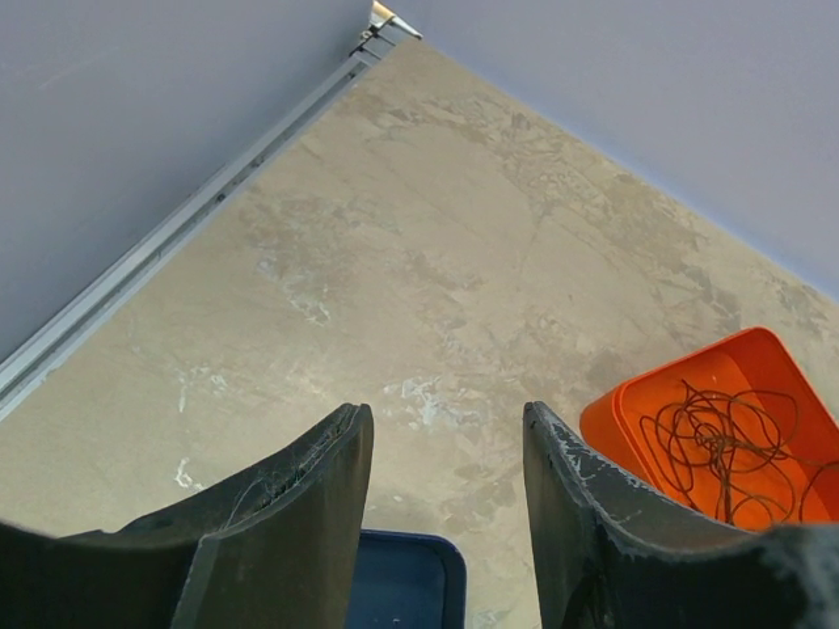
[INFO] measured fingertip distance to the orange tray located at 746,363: 0.447 meters
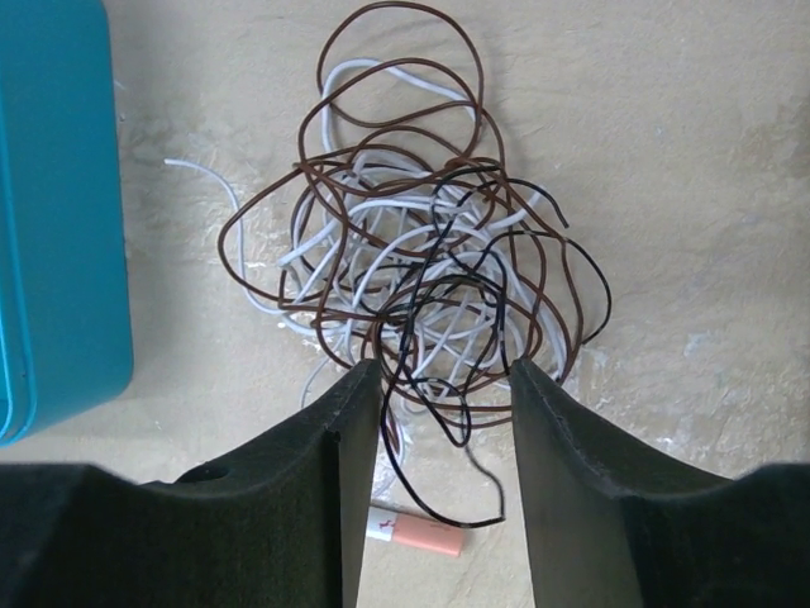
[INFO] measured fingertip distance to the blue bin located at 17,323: 0.154 meters
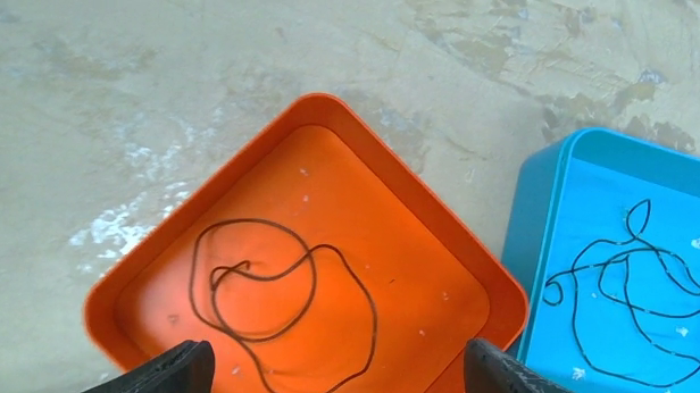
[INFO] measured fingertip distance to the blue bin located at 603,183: 0.290 meters
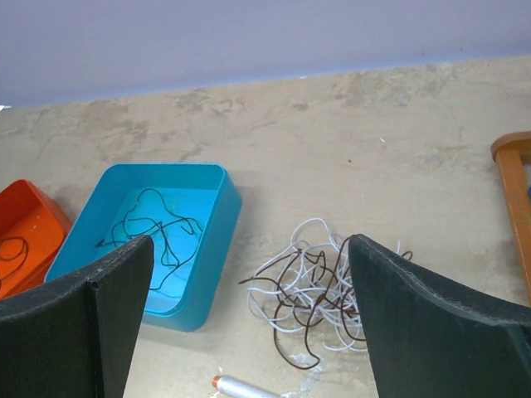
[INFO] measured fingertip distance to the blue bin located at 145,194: 0.397 meters
